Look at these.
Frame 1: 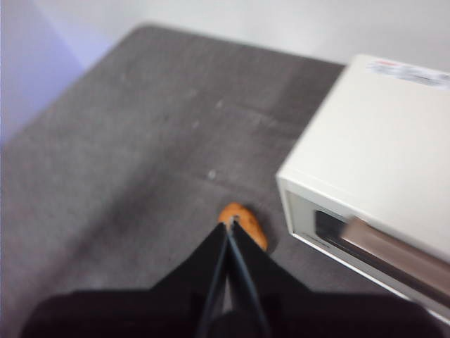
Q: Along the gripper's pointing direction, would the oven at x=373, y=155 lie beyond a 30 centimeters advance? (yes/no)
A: No.
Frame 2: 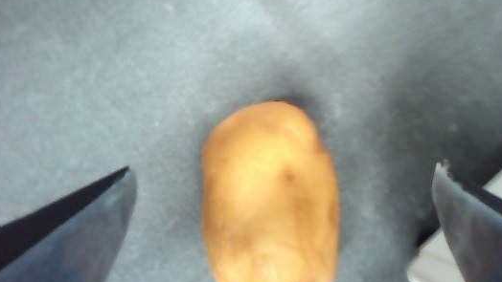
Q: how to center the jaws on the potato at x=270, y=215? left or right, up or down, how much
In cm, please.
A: Left by 0.8 centimeters, down by 2.8 centimeters.
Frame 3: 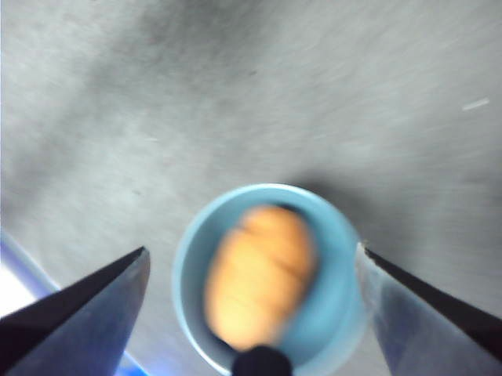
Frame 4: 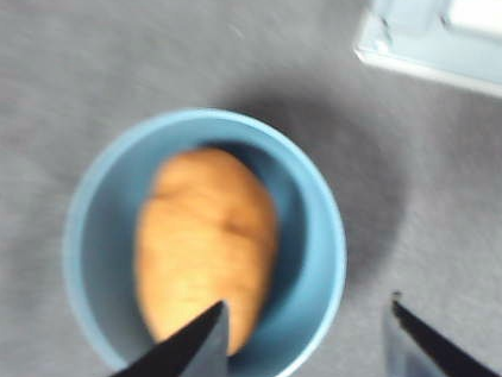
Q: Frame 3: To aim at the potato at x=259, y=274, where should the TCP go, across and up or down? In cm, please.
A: Right by 0.1 centimeters, down by 5.5 centimeters.
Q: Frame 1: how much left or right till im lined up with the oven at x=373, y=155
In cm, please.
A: Right by 14.4 centimeters.
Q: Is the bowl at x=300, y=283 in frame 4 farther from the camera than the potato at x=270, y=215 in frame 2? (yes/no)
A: Yes.
